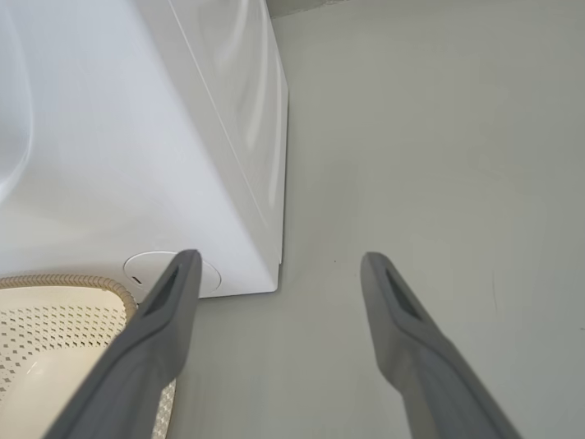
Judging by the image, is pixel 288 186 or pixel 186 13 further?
pixel 288 186

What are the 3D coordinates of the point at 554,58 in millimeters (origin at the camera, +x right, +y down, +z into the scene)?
(389, -239, 601)

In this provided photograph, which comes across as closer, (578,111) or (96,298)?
(96,298)

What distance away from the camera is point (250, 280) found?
0.43 meters

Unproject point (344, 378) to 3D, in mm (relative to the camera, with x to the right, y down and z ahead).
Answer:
(49, 151, 396)

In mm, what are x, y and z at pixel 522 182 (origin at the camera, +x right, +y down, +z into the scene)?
(269, -44, 484)

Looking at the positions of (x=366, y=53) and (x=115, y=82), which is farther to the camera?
(x=366, y=53)

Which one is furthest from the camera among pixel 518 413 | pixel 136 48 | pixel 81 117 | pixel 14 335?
pixel 14 335

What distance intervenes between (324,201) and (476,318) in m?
0.23

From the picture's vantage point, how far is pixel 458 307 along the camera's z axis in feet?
1.35

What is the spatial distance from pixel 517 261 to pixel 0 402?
1.992ft

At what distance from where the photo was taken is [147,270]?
418mm

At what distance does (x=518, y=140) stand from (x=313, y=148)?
0.880 ft

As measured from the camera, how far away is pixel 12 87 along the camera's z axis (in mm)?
259

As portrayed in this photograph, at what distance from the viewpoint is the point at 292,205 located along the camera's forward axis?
54.5cm

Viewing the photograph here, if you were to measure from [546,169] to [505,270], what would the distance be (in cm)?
15.0

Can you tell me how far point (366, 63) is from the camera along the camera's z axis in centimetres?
70.7

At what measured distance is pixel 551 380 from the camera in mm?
355

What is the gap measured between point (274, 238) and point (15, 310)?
0.30 meters

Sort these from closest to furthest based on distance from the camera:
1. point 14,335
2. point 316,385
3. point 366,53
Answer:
point 316,385 < point 14,335 < point 366,53

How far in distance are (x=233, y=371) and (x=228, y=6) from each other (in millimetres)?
368

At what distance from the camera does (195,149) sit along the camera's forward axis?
0.28m

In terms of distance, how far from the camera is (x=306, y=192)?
0.55 m
